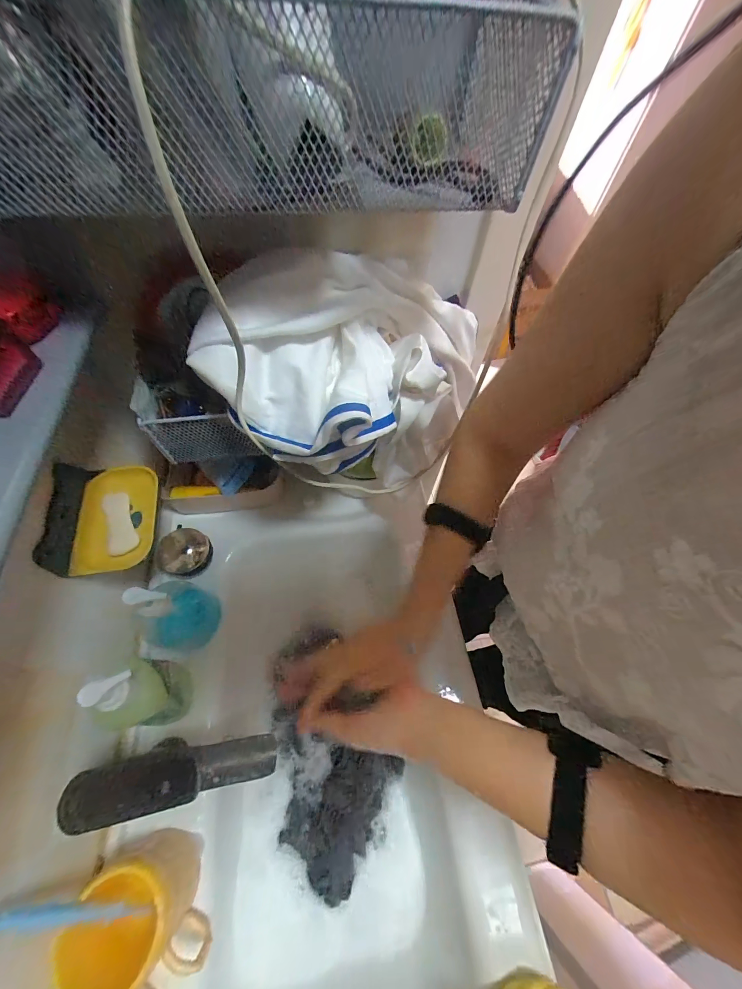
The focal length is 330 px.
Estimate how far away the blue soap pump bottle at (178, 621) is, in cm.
44.5
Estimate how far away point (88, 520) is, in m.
0.382
